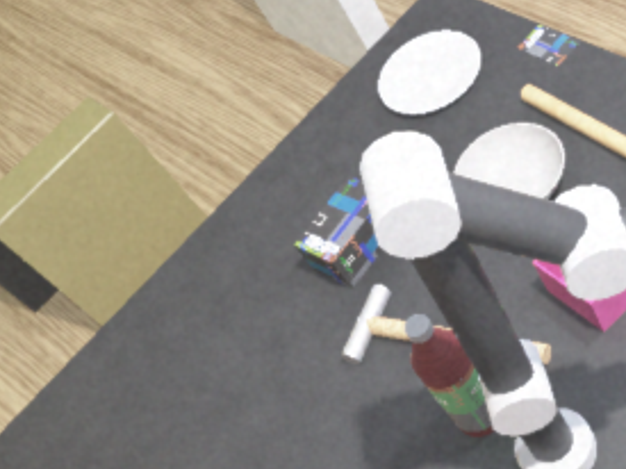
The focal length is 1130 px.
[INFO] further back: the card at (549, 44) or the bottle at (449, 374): The card.
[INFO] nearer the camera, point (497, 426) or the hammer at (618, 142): Point (497, 426).
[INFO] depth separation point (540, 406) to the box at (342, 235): 1.4ft.
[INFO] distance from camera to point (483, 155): 5.3ft.
